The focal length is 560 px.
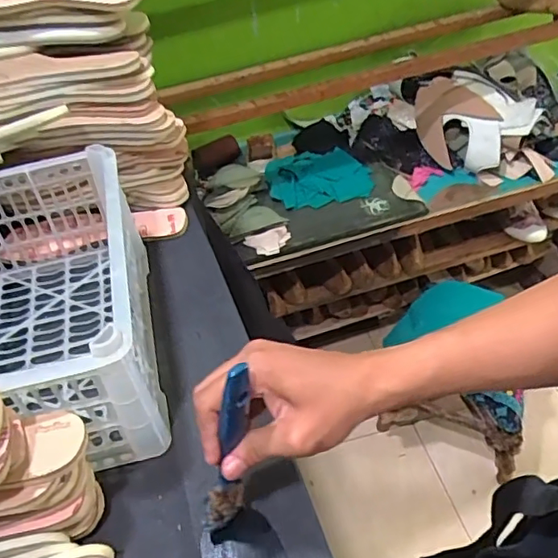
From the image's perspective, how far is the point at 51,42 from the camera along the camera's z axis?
2.276 ft

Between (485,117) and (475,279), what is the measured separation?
509 millimetres

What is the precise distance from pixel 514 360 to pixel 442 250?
3.213 ft

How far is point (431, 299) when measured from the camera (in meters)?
1.32

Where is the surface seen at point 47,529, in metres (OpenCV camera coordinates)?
(-0.173, 0.187, 0.411)

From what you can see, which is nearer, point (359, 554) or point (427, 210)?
point (427, 210)

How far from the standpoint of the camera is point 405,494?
1.31 metres

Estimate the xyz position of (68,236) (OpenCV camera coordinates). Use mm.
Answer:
(-263, -53, 698)

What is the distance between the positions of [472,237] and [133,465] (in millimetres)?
1060

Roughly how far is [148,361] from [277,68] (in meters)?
0.77

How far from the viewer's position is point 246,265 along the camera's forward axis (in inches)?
41.86

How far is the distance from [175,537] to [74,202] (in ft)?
1.29

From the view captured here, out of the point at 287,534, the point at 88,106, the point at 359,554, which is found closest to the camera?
the point at 287,534

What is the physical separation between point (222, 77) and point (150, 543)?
898 mm

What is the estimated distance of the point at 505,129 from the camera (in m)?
1.11

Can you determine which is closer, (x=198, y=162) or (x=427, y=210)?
(x=427, y=210)

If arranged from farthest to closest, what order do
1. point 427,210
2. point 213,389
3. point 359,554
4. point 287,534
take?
1. point 359,554
2. point 427,210
3. point 287,534
4. point 213,389

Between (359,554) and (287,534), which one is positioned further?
(359,554)

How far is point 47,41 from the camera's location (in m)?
0.69

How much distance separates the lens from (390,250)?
1.26 meters

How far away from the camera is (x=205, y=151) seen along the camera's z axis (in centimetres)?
128.6

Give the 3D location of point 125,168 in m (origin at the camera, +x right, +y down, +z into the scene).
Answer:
(-0.199, -0.143, 0.724)

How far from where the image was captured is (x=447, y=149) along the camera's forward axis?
1177 mm
